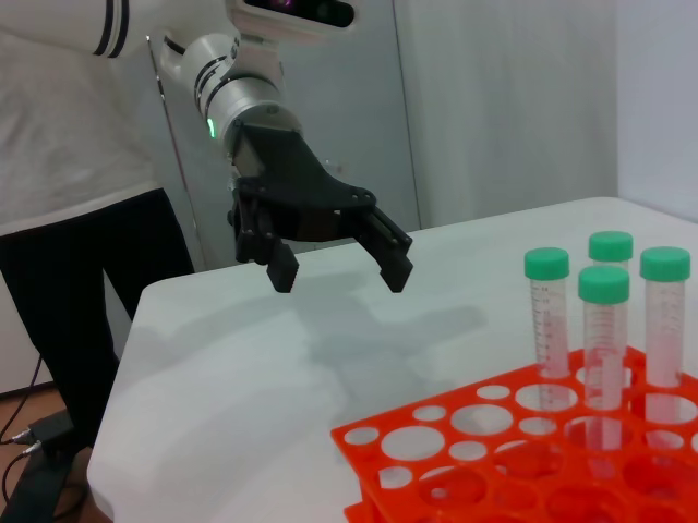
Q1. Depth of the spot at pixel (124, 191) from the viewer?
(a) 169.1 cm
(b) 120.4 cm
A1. b

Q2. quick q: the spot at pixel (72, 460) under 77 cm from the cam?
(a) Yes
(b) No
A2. b

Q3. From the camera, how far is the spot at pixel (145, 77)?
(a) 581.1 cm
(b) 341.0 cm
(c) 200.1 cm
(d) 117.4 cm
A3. c

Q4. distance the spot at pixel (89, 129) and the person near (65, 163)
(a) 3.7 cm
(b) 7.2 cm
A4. b

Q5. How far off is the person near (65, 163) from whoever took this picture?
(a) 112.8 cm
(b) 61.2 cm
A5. a

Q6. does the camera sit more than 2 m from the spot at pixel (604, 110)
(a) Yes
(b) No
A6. b

